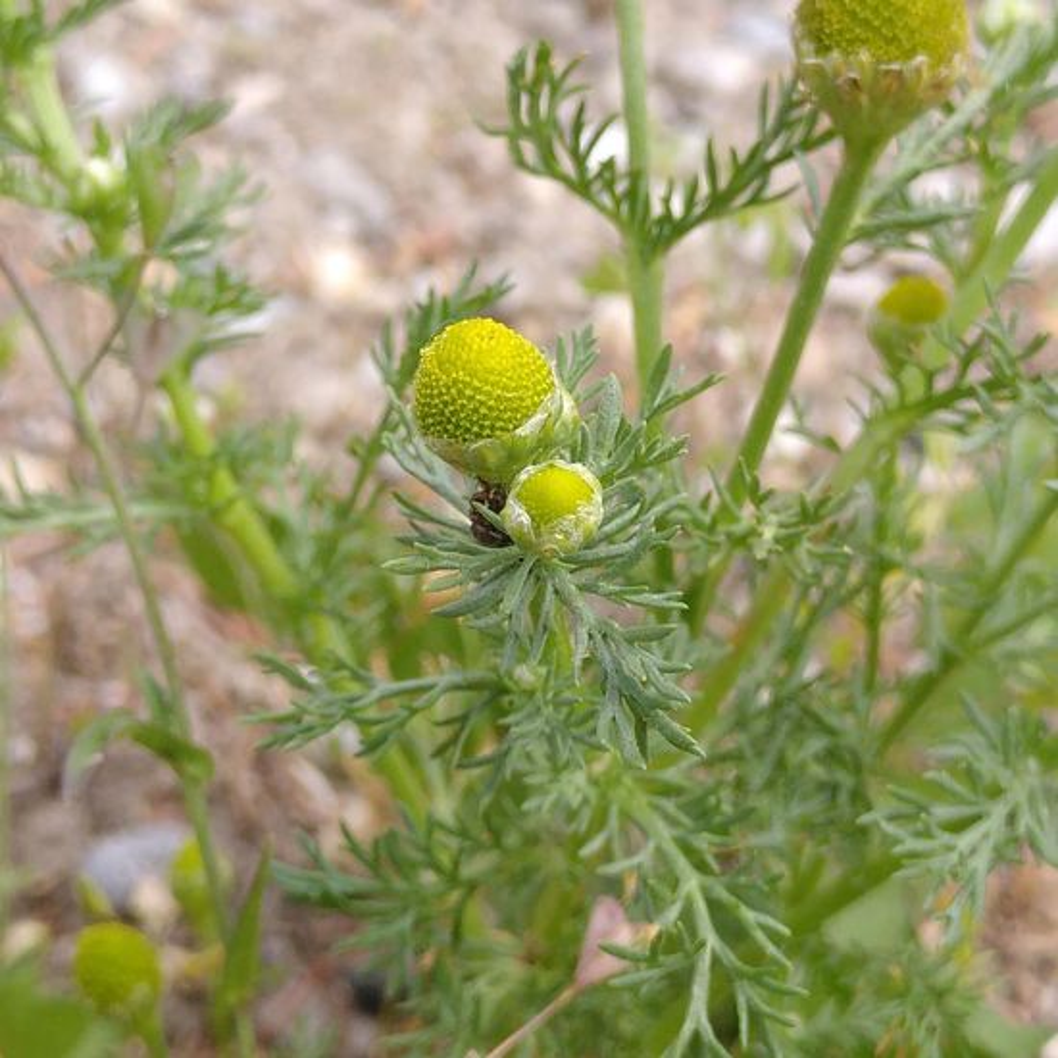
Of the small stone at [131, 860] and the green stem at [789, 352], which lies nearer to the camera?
green stem
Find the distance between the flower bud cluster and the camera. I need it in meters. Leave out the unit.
0.123
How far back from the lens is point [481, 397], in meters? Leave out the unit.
0.122
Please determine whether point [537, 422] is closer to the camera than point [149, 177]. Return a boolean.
True
